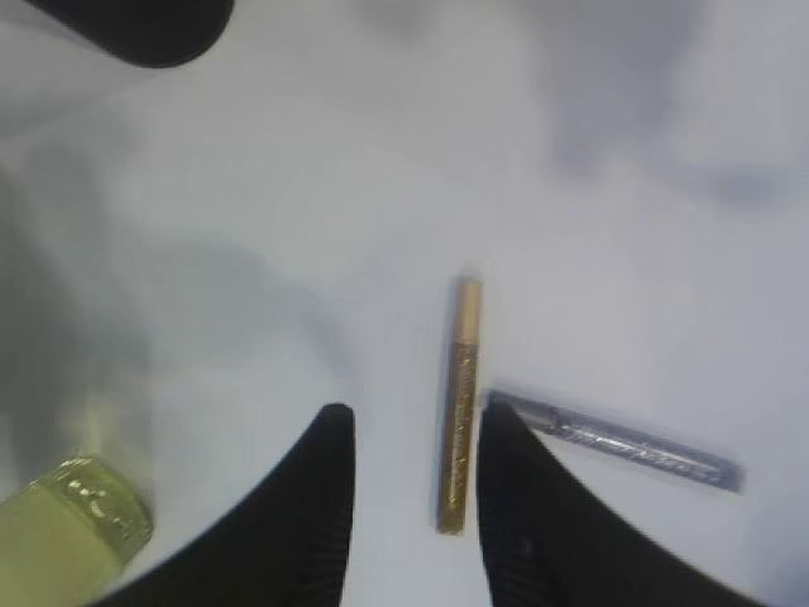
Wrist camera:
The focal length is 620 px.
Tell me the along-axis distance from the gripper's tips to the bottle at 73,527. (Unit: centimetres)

11.2

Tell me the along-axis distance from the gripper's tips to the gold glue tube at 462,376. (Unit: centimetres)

16.5

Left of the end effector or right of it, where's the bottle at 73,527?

left

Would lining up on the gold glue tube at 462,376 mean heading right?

Yes.

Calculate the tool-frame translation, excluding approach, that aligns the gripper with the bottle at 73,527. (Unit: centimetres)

left: 14.5, down: 12.2

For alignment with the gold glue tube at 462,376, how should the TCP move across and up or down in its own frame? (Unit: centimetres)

right: 2.4, down: 7.8

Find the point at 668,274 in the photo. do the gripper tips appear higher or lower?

Lower.

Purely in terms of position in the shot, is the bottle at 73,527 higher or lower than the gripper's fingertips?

Lower.

